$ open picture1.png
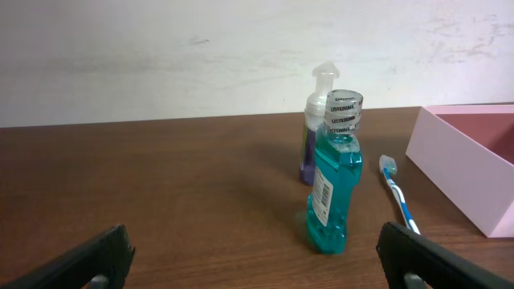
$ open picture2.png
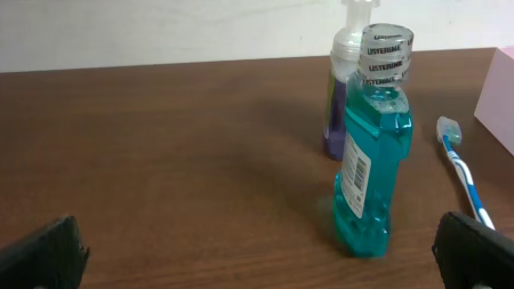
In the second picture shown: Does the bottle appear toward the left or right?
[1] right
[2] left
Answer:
1
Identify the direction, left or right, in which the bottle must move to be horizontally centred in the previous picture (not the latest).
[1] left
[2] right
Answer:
1
